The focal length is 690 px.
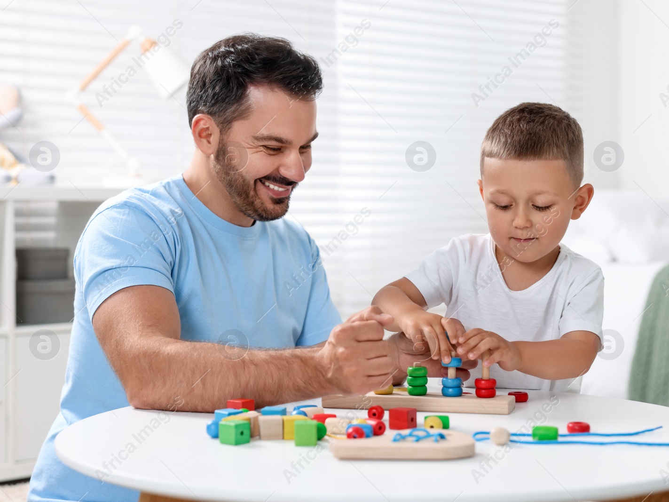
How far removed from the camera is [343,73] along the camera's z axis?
9.77 feet

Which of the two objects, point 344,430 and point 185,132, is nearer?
point 344,430

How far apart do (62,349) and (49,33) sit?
1.11 metres

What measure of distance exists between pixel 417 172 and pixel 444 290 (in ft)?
6.25

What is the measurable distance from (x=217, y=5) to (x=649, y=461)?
2452 millimetres

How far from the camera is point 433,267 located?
4.26 ft

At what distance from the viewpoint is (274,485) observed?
0.61 m

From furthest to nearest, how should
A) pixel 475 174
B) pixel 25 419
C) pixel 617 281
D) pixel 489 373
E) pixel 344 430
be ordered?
1. pixel 475 174
2. pixel 617 281
3. pixel 25 419
4. pixel 489 373
5. pixel 344 430

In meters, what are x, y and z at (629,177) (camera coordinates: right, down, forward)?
(1.53, -0.38, 3.60)

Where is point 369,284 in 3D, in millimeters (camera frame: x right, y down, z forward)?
(151, 145, 3004)

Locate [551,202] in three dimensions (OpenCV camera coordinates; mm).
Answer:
(366, -82, 1170)

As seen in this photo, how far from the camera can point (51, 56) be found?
7.84ft

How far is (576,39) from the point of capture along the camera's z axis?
359cm

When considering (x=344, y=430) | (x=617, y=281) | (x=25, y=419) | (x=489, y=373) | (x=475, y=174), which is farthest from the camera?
(x=475, y=174)

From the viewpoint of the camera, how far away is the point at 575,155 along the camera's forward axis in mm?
1210

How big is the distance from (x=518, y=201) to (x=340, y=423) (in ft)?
1.87

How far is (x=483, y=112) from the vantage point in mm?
3309

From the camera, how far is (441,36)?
3.23 m

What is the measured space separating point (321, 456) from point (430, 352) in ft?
1.41

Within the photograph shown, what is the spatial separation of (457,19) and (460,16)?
1.0 inches

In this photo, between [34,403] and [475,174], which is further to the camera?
[475,174]

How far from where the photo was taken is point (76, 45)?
2436 millimetres

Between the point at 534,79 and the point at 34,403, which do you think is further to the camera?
the point at 534,79
